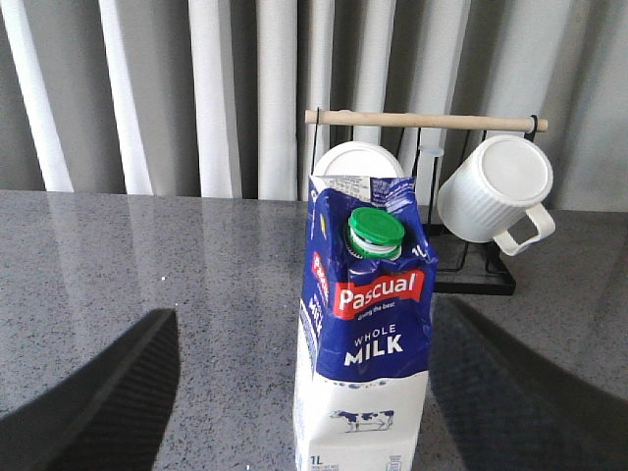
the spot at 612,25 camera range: 60.2 centimetres
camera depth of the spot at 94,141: 68.1 centimetres
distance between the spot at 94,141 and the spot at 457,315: 68.4 centimetres
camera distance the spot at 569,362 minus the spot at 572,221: -25.0 centimetres
